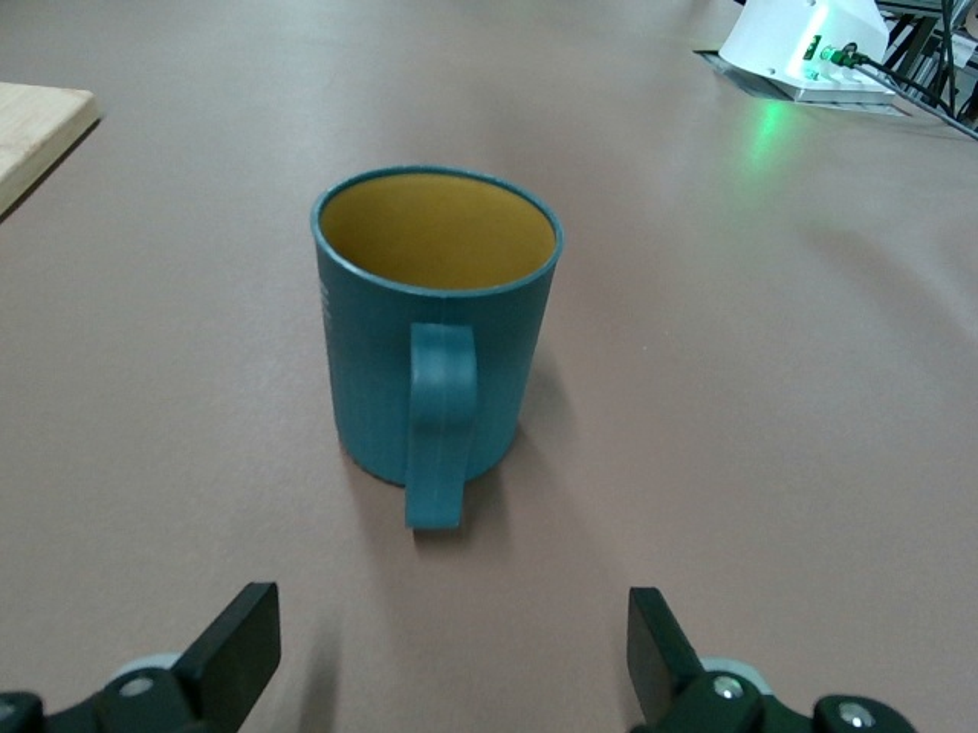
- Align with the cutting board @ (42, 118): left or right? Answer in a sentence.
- Relative to my fingers, the cutting board is on my left.
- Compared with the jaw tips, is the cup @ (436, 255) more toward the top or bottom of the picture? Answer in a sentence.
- The cup @ (436, 255) is closer to the top edge than the jaw tips.
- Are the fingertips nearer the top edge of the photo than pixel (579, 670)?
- Yes.
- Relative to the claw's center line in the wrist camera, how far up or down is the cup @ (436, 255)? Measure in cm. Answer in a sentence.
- In tool coordinates, the vertical delta from the gripper's pointing axis to the cup is 10.1 cm up.
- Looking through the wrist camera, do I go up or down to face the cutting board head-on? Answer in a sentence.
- Aiming the end effector at the cutting board requires, in the camera image, a move up.
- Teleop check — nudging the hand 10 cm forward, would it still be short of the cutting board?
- Yes.
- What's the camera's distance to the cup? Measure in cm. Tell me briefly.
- The cup is at a depth of 22.8 cm.
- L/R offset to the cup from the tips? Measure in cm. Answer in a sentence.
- Centering the tool tip on the cup calls for a sideways translation of 1.2 cm to the left.
